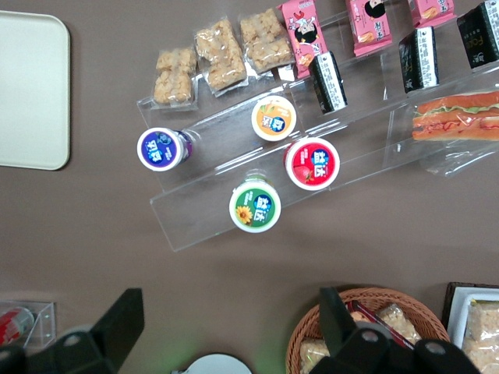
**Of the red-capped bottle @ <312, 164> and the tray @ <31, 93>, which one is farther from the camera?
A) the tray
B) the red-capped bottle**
A

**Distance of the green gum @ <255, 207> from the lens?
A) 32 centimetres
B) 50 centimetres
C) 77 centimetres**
A

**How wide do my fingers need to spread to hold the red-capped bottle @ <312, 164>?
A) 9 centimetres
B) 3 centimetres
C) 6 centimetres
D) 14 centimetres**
C

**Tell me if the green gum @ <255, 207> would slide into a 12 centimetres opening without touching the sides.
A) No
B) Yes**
B

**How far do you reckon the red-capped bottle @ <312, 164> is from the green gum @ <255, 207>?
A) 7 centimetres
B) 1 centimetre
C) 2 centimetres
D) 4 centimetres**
A

